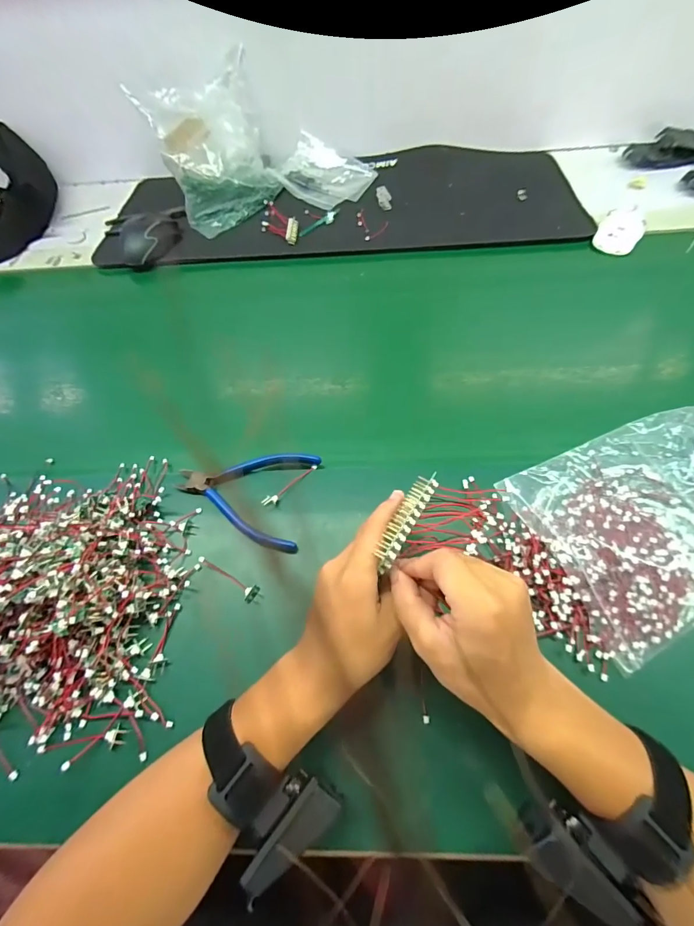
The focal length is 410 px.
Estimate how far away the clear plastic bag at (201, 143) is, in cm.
68.0
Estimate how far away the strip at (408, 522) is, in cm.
29.3
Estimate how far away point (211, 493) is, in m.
0.401
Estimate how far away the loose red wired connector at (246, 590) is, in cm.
37.1
